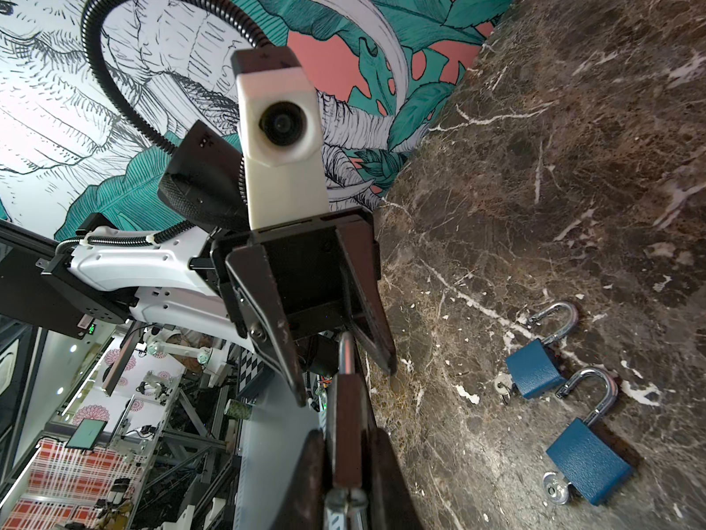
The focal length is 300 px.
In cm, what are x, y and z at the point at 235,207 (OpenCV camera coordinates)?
(-9.0, -4.1, 22.6)

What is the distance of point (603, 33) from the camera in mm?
361

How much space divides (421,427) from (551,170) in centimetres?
30.7

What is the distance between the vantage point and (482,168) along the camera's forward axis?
438 mm

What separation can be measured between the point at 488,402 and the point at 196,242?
1.085 feet

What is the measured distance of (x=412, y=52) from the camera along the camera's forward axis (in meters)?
0.617

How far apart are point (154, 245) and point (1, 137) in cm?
54.3

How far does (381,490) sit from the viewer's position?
6.2cm

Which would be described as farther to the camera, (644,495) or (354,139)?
(354,139)

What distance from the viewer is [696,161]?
237 millimetres

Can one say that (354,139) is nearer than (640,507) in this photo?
No

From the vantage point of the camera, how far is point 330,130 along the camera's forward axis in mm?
654

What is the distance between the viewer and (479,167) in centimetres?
44.6

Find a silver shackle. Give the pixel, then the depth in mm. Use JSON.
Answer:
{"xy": [347, 355], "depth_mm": 102}

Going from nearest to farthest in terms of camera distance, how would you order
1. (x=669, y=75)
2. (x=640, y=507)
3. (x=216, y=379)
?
(x=640, y=507) → (x=669, y=75) → (x=216, y=379)

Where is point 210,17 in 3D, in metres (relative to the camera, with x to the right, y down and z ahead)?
(-0.254, -0.408, 0.530)

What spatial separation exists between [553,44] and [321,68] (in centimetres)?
38.8

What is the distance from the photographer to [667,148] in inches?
10.09
